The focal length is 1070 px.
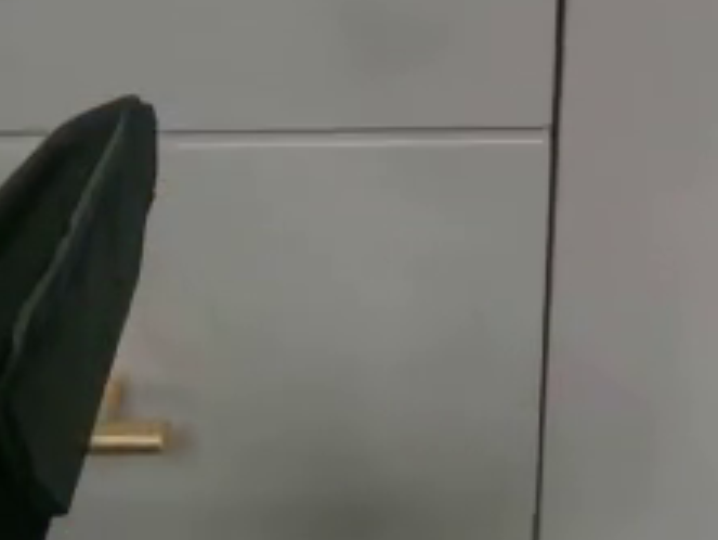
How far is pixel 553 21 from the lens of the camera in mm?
293

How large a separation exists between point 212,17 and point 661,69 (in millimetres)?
132

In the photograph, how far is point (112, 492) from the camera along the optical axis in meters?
0.511

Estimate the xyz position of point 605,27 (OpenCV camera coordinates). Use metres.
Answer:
(0.071, -0.069, 0.293)

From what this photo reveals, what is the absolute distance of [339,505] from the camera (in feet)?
1.721

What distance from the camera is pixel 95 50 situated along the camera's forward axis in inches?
12.09

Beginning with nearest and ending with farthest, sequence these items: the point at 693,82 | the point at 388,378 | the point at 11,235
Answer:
the point at 11,235
the point at 693,82
the point at 388,378

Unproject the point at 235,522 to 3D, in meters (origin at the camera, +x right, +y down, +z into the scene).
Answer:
(-0.057, 0.120, 0.536)

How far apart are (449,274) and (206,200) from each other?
0.091 metres

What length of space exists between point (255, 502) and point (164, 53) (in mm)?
272

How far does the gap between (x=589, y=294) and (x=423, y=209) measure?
0.082 m

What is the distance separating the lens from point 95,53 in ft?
1.011

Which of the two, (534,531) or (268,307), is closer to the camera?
(268,307)

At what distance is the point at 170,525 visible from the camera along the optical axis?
538mm

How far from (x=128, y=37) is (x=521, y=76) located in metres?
0.113

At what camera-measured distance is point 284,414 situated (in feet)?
1.504

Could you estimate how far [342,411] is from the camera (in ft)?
1.499

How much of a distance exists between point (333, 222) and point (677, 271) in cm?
12.8

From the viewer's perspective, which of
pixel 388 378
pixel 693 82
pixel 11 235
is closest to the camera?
pixel 11 235

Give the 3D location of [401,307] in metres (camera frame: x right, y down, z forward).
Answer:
(0.017, 0.013, 0.399)

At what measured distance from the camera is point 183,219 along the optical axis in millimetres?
363

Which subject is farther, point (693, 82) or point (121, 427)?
point (121, 427)
